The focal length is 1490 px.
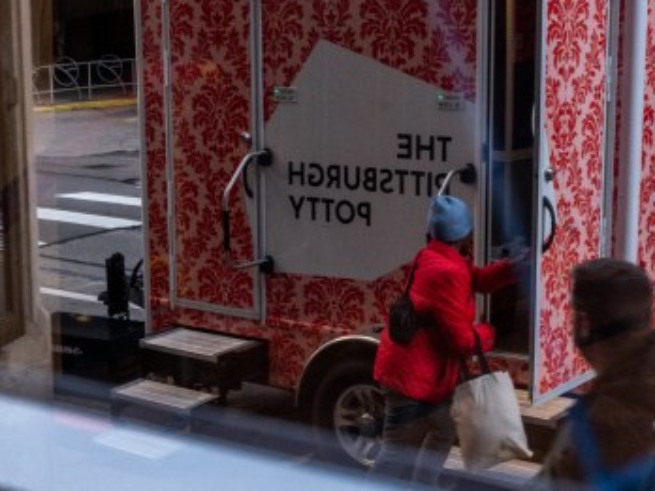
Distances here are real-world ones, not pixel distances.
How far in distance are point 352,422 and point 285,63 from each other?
1719 mm

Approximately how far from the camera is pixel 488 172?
6313 millimetres

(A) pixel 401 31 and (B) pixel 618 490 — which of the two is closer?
(B) pixel 618 490

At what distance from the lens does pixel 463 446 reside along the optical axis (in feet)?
17.1

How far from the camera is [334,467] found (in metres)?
1.39

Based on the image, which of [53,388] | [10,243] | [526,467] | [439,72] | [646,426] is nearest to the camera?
[53,388]

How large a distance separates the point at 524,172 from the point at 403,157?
24.3 inches

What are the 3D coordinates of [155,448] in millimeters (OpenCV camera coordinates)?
(-190, 225, 1628)

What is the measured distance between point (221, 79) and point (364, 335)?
1.49m

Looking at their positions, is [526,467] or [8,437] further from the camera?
[526,467]

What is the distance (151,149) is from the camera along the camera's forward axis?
7.81 m

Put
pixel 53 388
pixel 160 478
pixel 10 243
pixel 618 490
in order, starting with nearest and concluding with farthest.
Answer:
1. pixel 160 478
2. pixel 53 388
3. pixel 618 490
4. pixel 10 243

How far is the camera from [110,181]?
18.5 m

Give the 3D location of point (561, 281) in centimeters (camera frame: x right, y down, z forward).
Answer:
(98, 15, 634)

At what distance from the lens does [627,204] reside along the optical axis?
643 centimetres

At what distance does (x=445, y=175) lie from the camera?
6447mm

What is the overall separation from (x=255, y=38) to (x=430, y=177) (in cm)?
122

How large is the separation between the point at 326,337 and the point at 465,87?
1.44 meters

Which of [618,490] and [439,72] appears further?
[439,72]

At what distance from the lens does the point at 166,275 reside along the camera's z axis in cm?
787

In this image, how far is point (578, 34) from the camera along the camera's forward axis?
609 centimetres

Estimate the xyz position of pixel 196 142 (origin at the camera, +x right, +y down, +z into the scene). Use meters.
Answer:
(-0.66, -0.52, 7.54)

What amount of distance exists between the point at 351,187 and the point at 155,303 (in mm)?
1577
